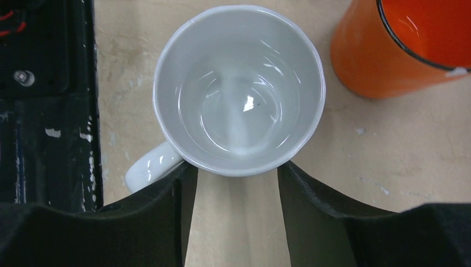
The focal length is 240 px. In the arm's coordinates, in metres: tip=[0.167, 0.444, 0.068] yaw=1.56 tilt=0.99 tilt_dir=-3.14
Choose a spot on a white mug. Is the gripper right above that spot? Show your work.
White mug: pixel (239, 89)
Spot straight below the gripper: (237, 162)
Offset right in the image ≈ 0.002 m
Offset up in the image ≈ 0.046 m
Image right, in the arm's axes = (cos(yaw), sin(yaw)) = (cos(1.56), sin(1.56)) = (0.011, 1.000)
Image up, in the arm's axes = (-sin(yaw), cos(yaw)) = (-1.000, 0.011)
Move = offset right * image right + offset up * image up = 0.002 * (0.011, 1.000) + 0.046 * (-1.000, 0.011) = (-0.046, 0.003) m
Goal = tip + move = (0.167, 0.444) + (-0.046, 0.003) = (0.121, 0.447) m
Length of the move = sqrt((-0.046)^2 + 0.003^2) = 0.046 m
Lined up (within 0.02 m)? 0.046 >= 0.02, so no
